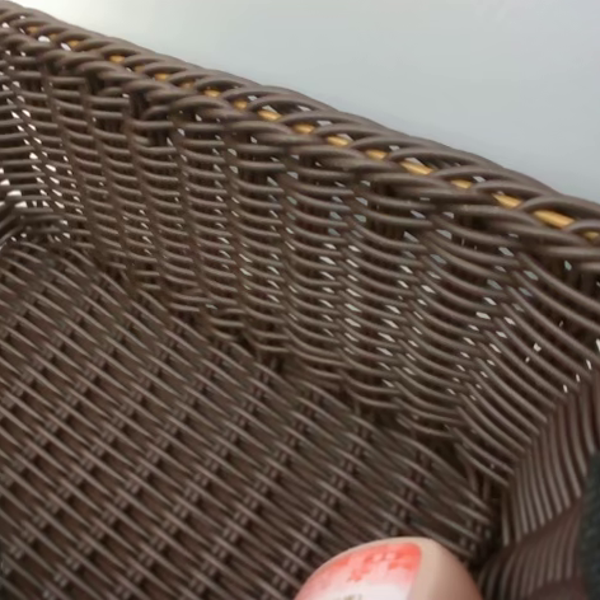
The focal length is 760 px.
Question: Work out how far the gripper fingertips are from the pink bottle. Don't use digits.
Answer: eight centimetres

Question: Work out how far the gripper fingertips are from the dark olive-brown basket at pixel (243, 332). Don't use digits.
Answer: sixteen centimetres

